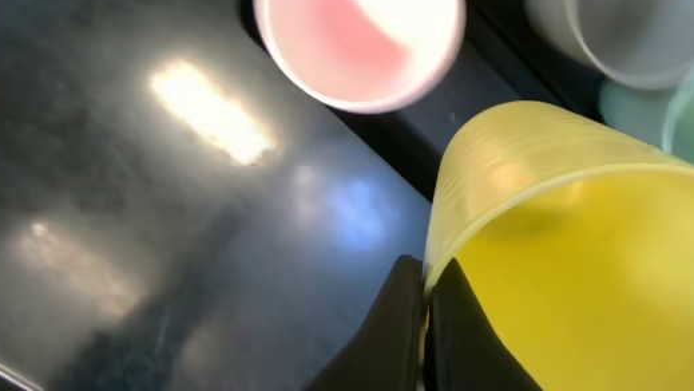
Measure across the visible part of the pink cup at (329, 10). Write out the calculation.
True span ≈ 7.6 cm
Opposite edges: (256, 10), (463, 10)
Span in the image = 463 - 256 = 207 px
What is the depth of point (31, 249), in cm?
25.7
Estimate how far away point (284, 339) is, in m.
0.29
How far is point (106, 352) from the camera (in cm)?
27.7
